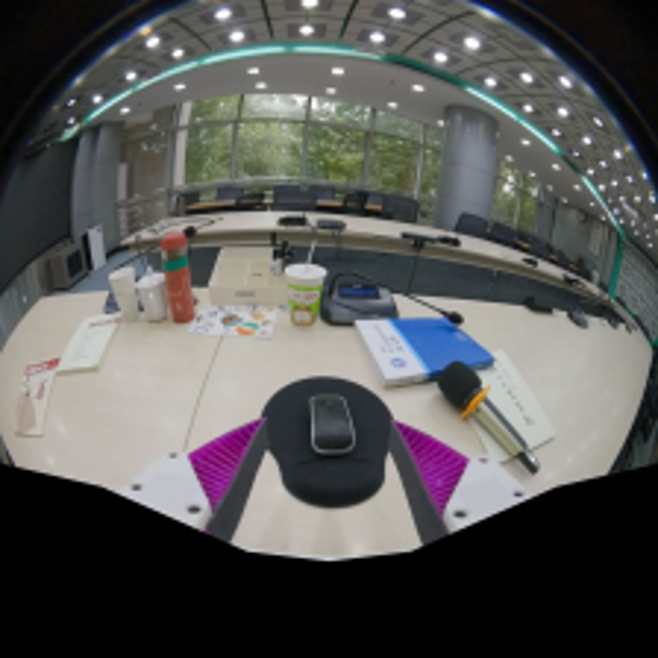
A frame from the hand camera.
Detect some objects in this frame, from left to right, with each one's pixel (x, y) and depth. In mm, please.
white paper cup: [127, 309]; 528 mm
white paper cup: [151, 289]; 506 mm
orange bottle: [174, 245]; 475 mm
paper sheet: [242, 321]; 607 mm
cardboard box: [242, 274]; 684 mm
white paper cup: [304, 280]; 527 mm
black mouse pad: [333, 483]; 286 mm
blue and white book: [403, 351]; 521 mm
black microphone: [418, 239]; 1688 mm
black microphone: [459, 383]; 397 mm
paper sheet: [509, 392]; 446 mm

